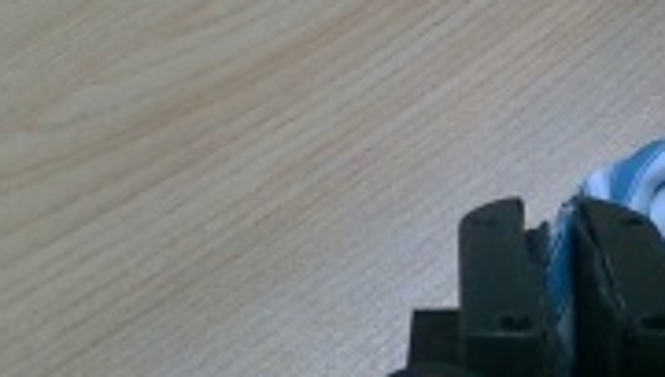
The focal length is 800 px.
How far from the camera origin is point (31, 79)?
181 millimetres

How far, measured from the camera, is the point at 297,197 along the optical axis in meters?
0.166

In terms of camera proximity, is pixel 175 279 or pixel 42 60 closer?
pixel 175 279

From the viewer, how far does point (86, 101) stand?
17.8cm

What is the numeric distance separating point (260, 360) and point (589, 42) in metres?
0.100

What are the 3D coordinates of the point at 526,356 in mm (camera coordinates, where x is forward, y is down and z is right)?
(74, 16, 18)

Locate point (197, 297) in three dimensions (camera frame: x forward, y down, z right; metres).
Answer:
(0.159, 0.021, -0.025)

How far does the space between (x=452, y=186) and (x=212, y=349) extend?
0.187 feet

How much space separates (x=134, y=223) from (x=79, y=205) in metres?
0.012

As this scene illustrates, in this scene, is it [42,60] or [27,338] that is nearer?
[27,338]

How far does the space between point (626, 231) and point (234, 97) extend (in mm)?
106

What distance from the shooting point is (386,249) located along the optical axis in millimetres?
160

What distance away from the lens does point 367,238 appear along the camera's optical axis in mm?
161

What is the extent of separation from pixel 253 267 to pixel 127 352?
0.090 feet

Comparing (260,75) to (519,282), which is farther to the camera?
(260,75)

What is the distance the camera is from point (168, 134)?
17.4 cm

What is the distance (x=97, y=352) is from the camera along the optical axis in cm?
15.5

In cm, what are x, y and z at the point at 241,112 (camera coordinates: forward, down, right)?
(17.5, -1.6, -1.8)

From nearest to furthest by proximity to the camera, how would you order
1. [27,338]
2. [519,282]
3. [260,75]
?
[519,282]
[27,338]
[260,75]

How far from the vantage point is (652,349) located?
0.228 feet

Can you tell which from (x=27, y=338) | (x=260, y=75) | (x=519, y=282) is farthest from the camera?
(x=260, y=75)

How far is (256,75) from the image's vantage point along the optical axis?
0.179 metres

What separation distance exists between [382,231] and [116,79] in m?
0.066
